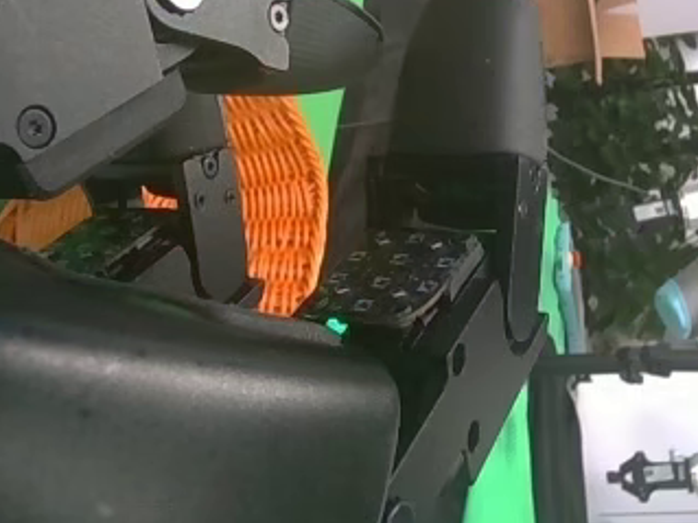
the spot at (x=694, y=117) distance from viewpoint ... 4587 mm
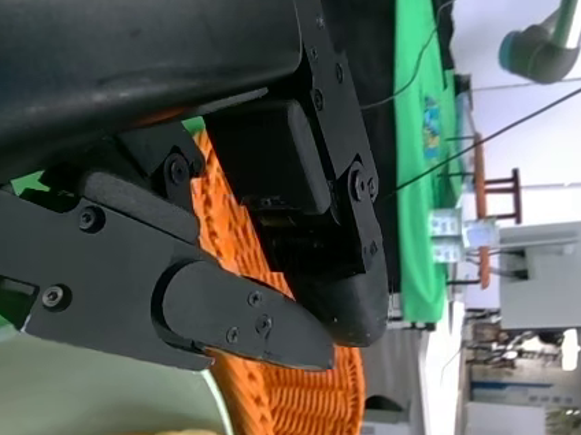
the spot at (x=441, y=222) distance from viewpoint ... 1001 mm
